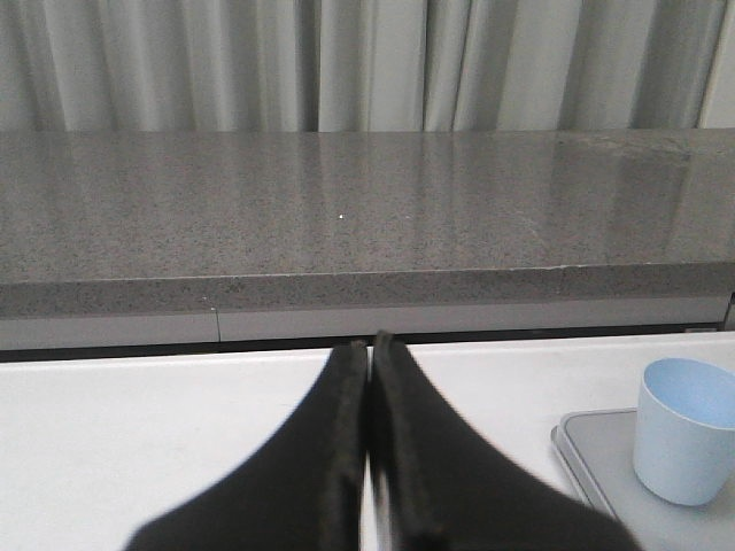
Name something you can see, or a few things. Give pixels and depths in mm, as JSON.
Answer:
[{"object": "scale", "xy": [597, 460], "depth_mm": 438}]

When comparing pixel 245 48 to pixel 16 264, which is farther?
pixel 245 48

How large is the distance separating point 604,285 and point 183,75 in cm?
88.4

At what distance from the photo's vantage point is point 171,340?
61.5 centimetres

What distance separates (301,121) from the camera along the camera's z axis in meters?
1.143

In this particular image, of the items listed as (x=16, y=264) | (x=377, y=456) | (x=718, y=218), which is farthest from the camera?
(x=718, y=218)

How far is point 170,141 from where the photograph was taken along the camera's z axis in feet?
3.460

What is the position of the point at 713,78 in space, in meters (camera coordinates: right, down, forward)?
(0.711, -0.353, 1.169)

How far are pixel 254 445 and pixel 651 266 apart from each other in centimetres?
45.1

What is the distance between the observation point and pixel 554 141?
109.5cm

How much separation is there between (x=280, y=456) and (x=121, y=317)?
57.3cm

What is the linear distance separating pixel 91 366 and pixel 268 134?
2.097 ft

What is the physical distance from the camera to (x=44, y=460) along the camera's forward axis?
479 mm

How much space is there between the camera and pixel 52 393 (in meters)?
0.557

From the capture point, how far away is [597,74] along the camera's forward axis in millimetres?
1194

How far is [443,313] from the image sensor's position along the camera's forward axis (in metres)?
0.624

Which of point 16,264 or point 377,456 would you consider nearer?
point 377,456

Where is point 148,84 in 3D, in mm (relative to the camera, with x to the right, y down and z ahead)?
(-417, -314, 1075)
